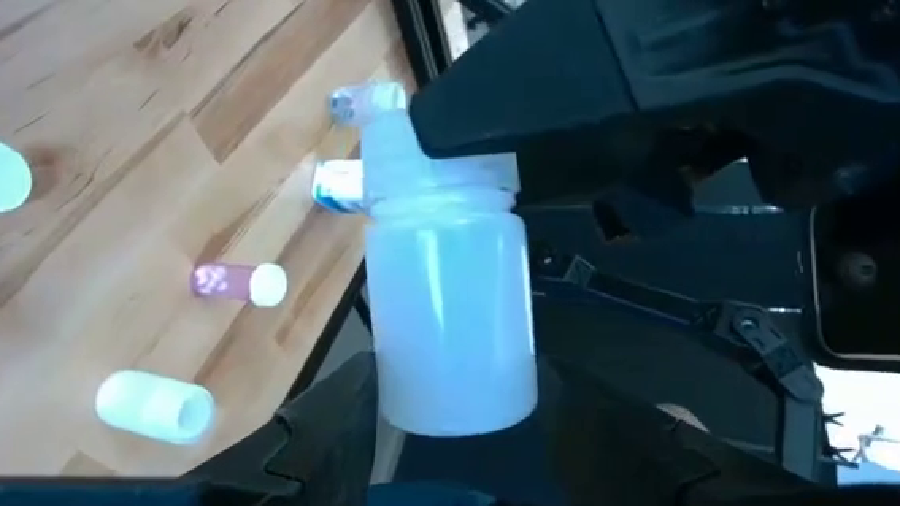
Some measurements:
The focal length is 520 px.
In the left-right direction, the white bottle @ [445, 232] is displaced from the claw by 0.5 cm left.
